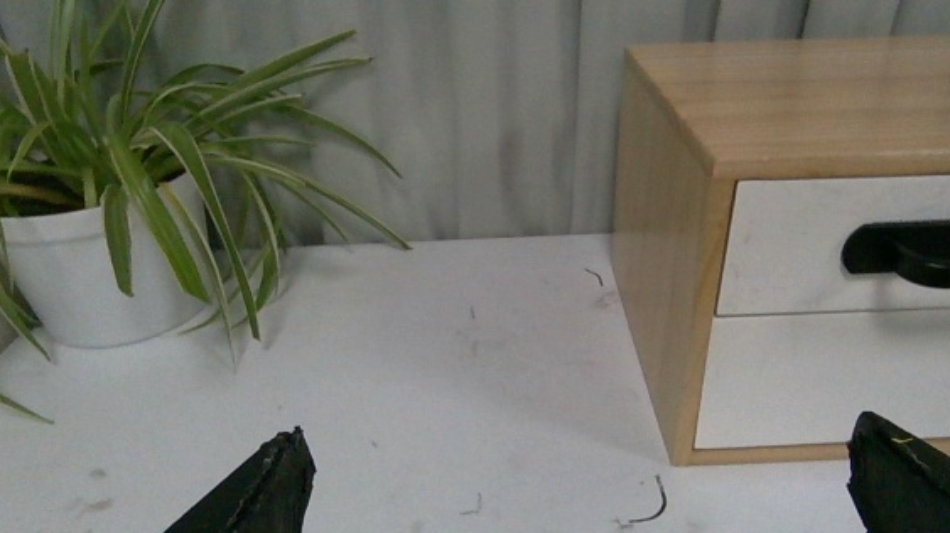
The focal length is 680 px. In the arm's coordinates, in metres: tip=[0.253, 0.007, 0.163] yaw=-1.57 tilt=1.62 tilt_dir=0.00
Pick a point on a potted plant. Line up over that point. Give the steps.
Potted plant: pixel (120, 226)
Where the gripper would land: below the image
Offset right in the image ≈ -0.241 m
Offset up in the image ≈ 0.306 m
Image right, in the arm's axes = (cos(yaw), sin(yaw)) = (cos(-1.57), sin(-1.57)) = (0.001, -1.000)
Image up, in the arm's axes = (-sin(yaw), cos(yaw)) = (1.000, 0.001)
Move = offset right * image right + offset up * image up = -0.241 * (0.001, -1.000) + 0.306 * (1.000, 0.001) = (0.306, 0.241) m
Target = tip + move = (0.253, 0.007) + (0.306, 0.241) = (0.559, 0.248) m
Length of the move = sqrt(0.306^2 + 0.241^2) = 0.390 m
Lined up to begin with (within 0.02 m)? 0.390 >= 0.02, so no
